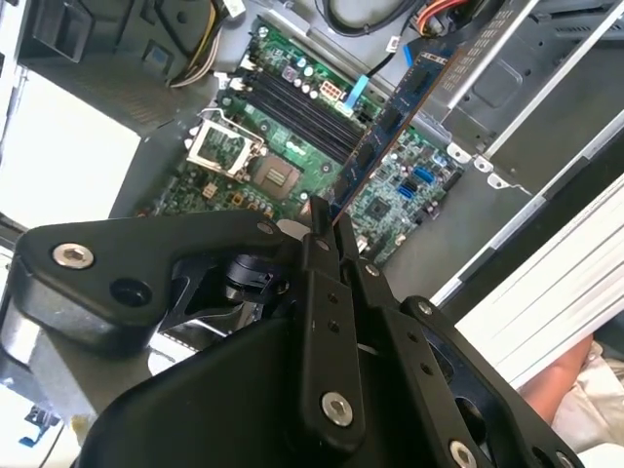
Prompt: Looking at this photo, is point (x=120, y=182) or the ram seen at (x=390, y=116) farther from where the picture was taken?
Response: point (x=120, y=182)

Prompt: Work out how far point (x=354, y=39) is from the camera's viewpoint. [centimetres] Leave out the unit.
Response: 35.6

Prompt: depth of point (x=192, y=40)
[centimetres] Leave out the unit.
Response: 35.9

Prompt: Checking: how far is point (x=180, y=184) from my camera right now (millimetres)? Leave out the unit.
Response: 418

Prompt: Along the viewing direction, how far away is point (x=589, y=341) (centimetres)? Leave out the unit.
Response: 84.1

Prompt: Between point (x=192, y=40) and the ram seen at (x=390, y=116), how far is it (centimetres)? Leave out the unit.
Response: 29.3

